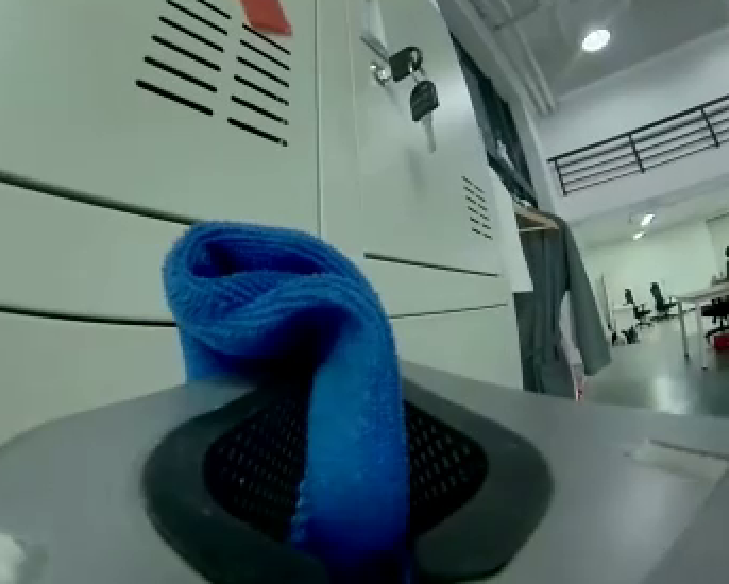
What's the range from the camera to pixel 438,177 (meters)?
0.254
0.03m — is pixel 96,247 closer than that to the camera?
no
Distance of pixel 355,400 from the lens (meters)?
0.075
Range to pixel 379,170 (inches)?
7.1
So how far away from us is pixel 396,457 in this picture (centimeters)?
7.6
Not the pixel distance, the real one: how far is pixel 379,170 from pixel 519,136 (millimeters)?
6451
